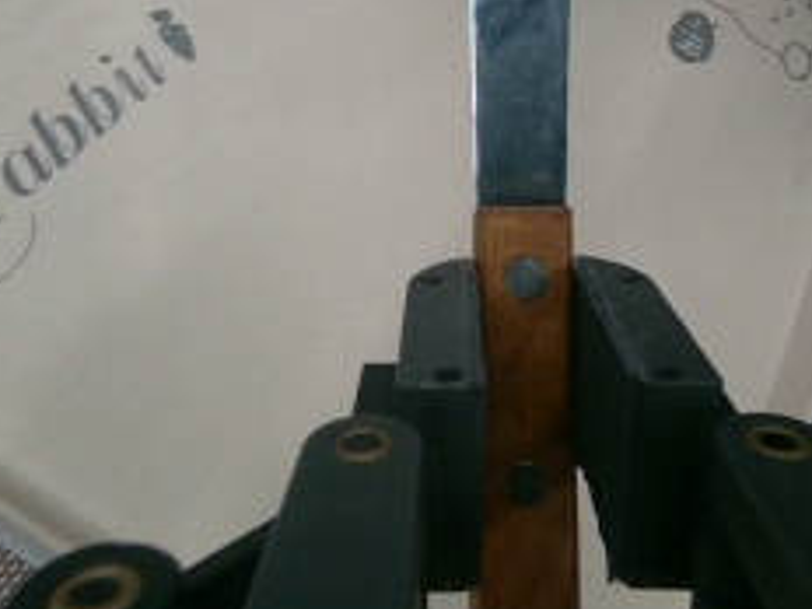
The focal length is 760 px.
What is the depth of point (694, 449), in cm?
6.6
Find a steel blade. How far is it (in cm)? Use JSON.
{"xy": [526, 120], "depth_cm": 10.1}
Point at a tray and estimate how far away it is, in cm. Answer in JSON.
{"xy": [99, 183], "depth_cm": 19.8}
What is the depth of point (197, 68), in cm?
22.3
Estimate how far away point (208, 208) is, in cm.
20.5
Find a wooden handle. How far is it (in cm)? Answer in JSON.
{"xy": [526, 600], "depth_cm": 9.8}
